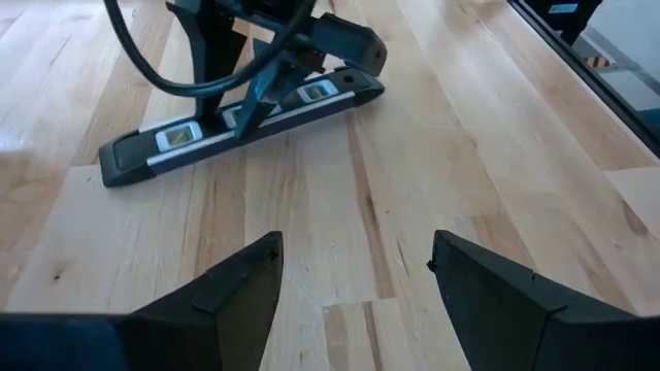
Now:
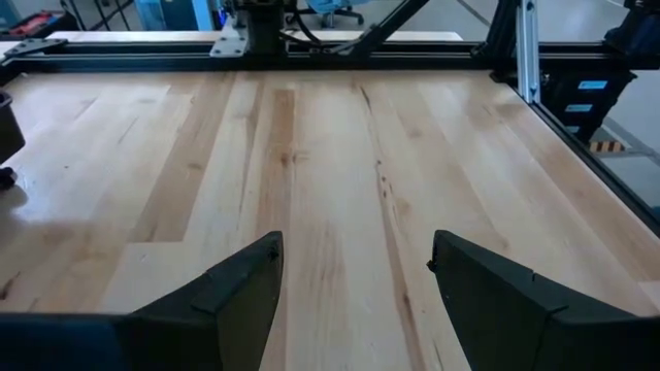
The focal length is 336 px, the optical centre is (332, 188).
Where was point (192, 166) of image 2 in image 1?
[138, 84]
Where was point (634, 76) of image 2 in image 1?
out of view
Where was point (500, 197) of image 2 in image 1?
[473, 97]
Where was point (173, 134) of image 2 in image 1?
[114, 51]
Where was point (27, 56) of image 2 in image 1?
out of view
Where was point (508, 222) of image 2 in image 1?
[480, 121]
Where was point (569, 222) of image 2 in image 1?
[543, 118]
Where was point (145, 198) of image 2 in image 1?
[87, 120]
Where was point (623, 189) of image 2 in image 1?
[601, 83]
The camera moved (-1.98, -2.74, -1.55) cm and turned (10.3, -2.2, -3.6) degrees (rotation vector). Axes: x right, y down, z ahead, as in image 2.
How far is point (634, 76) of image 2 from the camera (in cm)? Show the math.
Same point in image 1: out of view, so can't triangulate
Depth by eye: about 55.1 cm
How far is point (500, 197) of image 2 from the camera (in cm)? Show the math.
Same point in image 1: (473, 97)
Lens distortion: small
Corrected for the turn = (473, 97) rotated by (-10.3, 2.2, 3.6) degrees = (488, 168)
Shift in y = 168 - 197 = -29 px
Pixels from centre = 168 - 188 = -20 px
Depth = (focal length * move down - pixels from centre * move ahead) / shift = (336 * (-2.74) - (-20) * (-1.55)) / (-29) = (-920.64 - 31) / (-29) = -951.64 / (-29) = 32.8 cm
